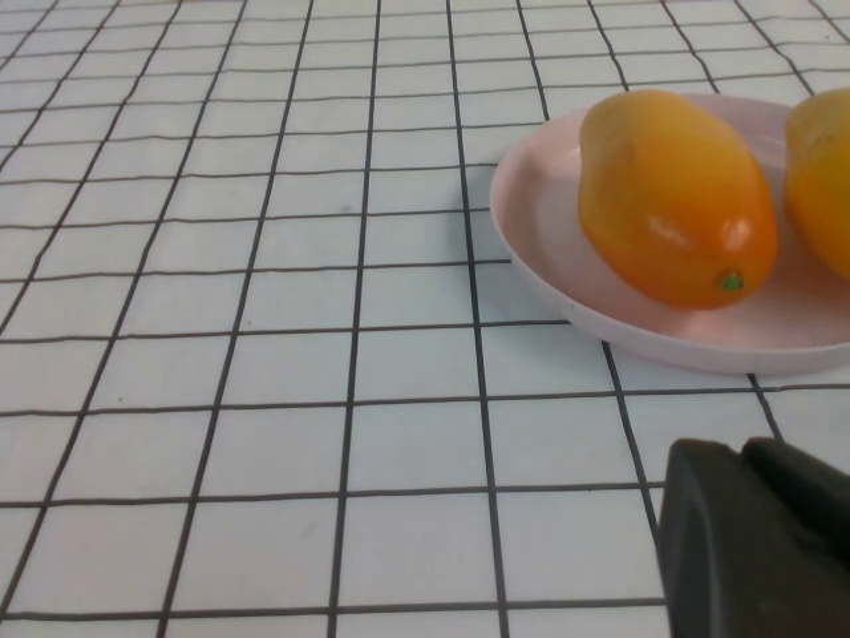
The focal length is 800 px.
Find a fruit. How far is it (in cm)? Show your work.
Position in the image: (676, 200)
Edges: (578, 200), (770, 200)
Span in the image = 770 - 578 = 192 px
Real span: about 7.0 cm
Distance from the camera = focal length * real span / span in the image = 800 * 7.0 / 192 = 29.2 cm
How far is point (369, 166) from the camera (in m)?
0.416
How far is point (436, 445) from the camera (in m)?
0.278
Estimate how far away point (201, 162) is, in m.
0.426
